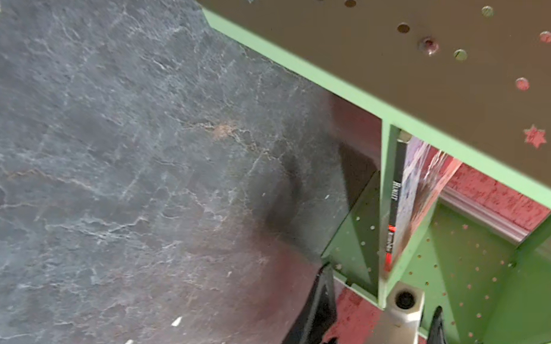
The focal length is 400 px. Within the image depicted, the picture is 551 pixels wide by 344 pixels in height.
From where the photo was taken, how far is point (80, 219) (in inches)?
9.43

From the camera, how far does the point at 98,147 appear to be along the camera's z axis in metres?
0.227

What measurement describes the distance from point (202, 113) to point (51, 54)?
0.311 ft

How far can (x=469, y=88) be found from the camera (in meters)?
0.158

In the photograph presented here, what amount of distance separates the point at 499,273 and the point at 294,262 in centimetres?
33.3

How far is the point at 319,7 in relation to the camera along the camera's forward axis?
197mm

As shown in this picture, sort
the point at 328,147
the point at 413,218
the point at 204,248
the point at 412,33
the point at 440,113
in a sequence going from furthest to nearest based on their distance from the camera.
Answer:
the point at 328,147 > the point at 204,248 > the point at 413,218 > the point at 412,33 > the point at 440,113

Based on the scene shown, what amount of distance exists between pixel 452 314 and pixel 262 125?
0.446 metres

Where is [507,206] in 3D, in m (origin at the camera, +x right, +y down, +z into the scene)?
(0.555, 0.079, 0.863)

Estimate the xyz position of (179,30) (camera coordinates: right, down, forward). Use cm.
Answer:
(-4.6, -6.9, 23.0)

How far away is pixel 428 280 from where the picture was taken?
608 mm

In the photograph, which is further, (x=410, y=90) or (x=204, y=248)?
(x=204, y=248)

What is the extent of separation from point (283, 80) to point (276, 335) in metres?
0.450

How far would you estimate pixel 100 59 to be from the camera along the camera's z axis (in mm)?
206

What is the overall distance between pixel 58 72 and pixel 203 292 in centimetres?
23.5

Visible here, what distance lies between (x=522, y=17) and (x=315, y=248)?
0.473m

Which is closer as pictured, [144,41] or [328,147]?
[144,41]

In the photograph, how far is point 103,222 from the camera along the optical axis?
0.253 m

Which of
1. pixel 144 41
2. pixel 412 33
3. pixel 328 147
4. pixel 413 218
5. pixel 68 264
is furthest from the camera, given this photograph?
pixel 328 147

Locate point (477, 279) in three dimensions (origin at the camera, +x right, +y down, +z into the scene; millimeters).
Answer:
(322, 164, 588)

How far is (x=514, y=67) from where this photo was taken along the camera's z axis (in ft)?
0.517

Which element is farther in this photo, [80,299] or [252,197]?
[252,197]

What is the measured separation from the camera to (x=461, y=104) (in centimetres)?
15.6
